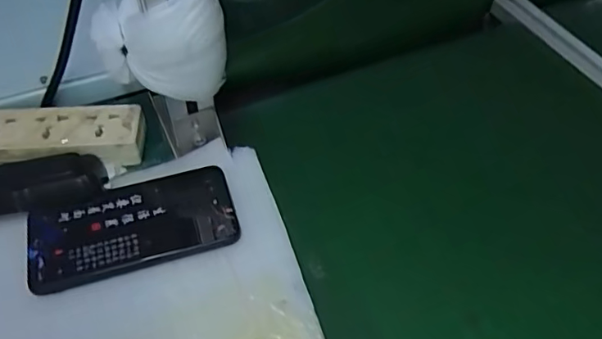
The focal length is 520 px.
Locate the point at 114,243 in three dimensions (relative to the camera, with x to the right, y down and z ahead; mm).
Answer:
(-142, 56, 393)

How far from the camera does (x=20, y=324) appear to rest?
0.37 metres

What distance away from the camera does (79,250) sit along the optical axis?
1.278 ft

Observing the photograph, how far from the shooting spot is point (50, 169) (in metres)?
0.42

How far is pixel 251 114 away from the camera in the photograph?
56.7 cm

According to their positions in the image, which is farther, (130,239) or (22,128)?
(22,128)

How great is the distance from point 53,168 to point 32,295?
3.99 inches

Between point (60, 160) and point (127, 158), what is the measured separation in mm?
55

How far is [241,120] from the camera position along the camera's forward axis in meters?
0.57

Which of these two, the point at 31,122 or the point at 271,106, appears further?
the point at 271,106

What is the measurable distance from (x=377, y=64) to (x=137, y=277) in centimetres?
36.3

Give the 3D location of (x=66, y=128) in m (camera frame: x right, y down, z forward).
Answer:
(-0.210, -0.037, 0.460)

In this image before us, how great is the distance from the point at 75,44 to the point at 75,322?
0.25 meters

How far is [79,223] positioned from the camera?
15.97 inches

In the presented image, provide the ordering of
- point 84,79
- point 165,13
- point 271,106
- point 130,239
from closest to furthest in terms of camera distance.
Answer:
point 165,13 → point 130,239 → point 84,79 → point 271,106

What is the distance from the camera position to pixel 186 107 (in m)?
0.44

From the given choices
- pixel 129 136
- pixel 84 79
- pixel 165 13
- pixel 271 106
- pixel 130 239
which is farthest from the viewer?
pixel 271 106

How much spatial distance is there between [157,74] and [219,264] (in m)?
0.15

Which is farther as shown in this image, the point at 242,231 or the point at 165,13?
the point at 242,231

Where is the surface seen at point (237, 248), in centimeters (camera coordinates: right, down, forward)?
(-4.9, 6.1, 40.1)

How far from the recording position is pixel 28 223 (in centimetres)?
40.1

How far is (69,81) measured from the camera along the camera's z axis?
1.636 feet

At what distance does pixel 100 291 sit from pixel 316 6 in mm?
384
